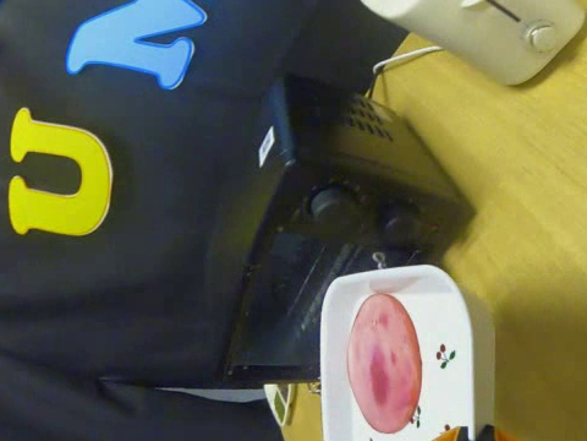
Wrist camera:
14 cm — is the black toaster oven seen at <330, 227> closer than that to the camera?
No.
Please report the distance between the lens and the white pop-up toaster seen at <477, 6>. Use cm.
24.8 cm.
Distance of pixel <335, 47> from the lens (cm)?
65.4 cm.
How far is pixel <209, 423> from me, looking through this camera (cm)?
81.0 cm.
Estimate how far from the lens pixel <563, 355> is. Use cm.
22.1 cm.
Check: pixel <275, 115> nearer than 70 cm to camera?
Yes.
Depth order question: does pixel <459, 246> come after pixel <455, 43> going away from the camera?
Yes.
